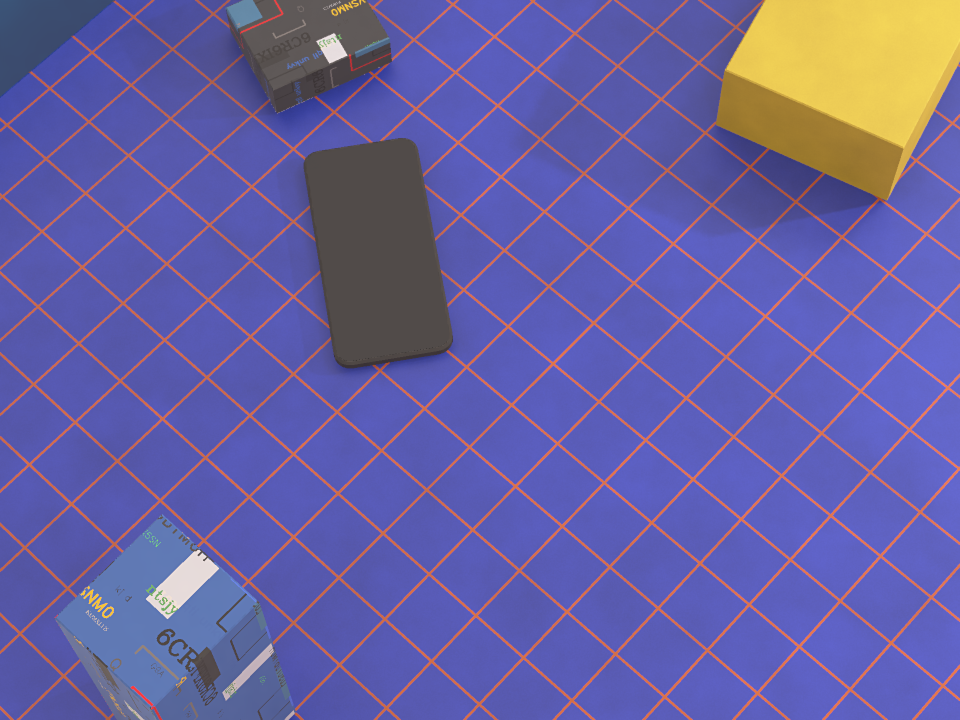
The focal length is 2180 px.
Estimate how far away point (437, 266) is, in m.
1.345
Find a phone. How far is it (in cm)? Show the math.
Position in the image: (377, 253)
Opposite edges: (319, 262), (435, 243)
Size in the image = sqrt((435 - 319)**2 + (262 - 243)**2) = 118 px
Physical size ~ 7.3 cm
Distance = focal length * physical size / size in the image = 2180 * 7.3 / 118 = 134.9 cm
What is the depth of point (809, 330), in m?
1.332
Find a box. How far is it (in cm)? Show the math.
Position in the image: (307, 45)
Opposite edges: (248, 61), (370, 6)
Size in the image = sqrt((370 - 248)**2 + (61 - 6)**2) = 134 px
Physical size ~ 8.6 cm
Distance = focal length * physical size / size in the image = 2180 * 8.6 / 134 = 139.9 cm
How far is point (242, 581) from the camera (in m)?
1.269
